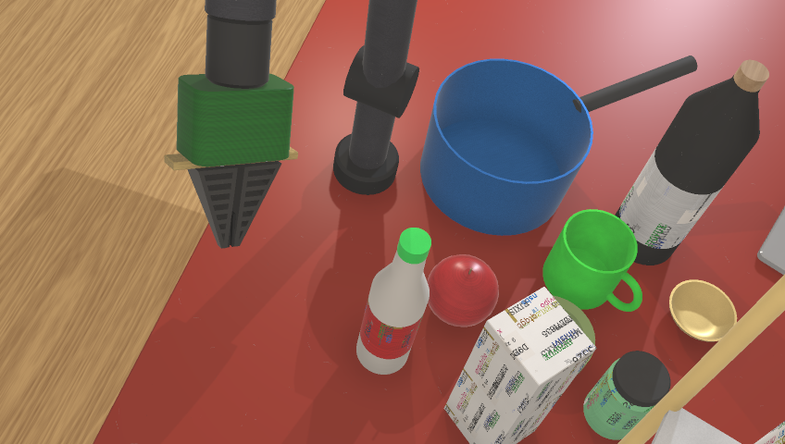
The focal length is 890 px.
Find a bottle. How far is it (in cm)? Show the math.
Location: (693, 163)
Edges: (662, 136), (725, 183)
Size in pixels = √((725 - 662)² + (183 - 136)²) = 79 px
Real size ≈ 8.6 cm
Depth = focal length · real size / size in pixels = 890 · 8.6 / 79 = 96.9 cm
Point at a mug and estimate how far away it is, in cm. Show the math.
Location: (597, 251)
Edges: (592, 209), (592, 308)
Size in pixels = 308 - 209 = 99 px
Real size ≈ 12.0 cm
Depth = focal length · real size / size in pixels = 890 · 12.0 / 99 = 107.9 cm
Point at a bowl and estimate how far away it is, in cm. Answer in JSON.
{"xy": [702, 310], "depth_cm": 110.7}
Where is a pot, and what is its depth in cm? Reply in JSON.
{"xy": [514, 141], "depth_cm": 121.9}
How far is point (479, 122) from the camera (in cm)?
122.9
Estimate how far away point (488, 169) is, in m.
1.18
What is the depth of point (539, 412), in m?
0.90
